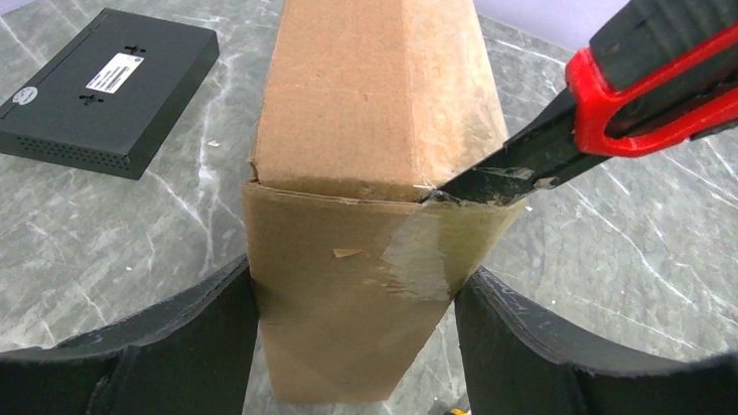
Horizontal alignment with the white label located at (118, 71) requires moving which way, left or right?
A: right B: left
=> B
From the wrist camera, does the small black box located at (88, 119) show up left or right of the gripper?
A: left B: right
=> A
